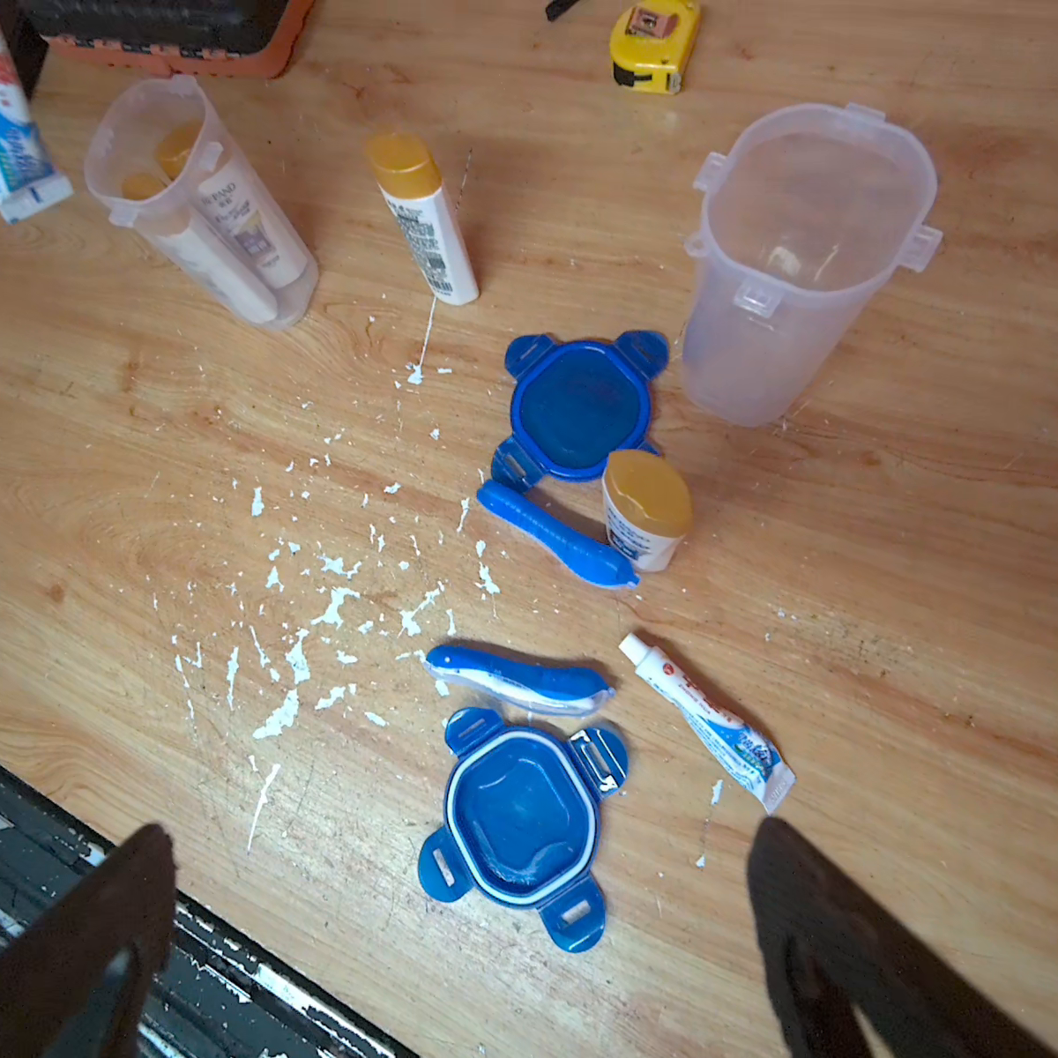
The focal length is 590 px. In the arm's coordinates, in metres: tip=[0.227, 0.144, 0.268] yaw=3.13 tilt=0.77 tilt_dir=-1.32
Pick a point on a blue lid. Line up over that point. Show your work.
Blue lid: at (579, 398)
Going straight down, the gripper lands at: (578, 740)
Error right in the image ≈ 0.010 m
Error up in the image ≈ 0.191 m
Image right, in the arm's axes = (cos(yaw), sin(yaw)) = (cos(3.13), sin(3.13)) = (-1.000, 0.012)
Image up, in the arm's axes = (-sin(yaw), cos(yaw)) = (-0.012, -1.000)
Move = error right × image right + error up × image up = 0.010 × (-1.000, 0.012) + 0.191 × (-0.012, -1.000) = (-0.012, -0.191) m
Target = tip + move = (0.227, 0.144) + (-0.012, -0.191) = (0.215, -0.047) m
Length of the move = √((-0.012)² + (-0.191)²) = 0.191 m
Lined up before the move (within 0.02 m)? 0.191 ≥ 0.02, so no
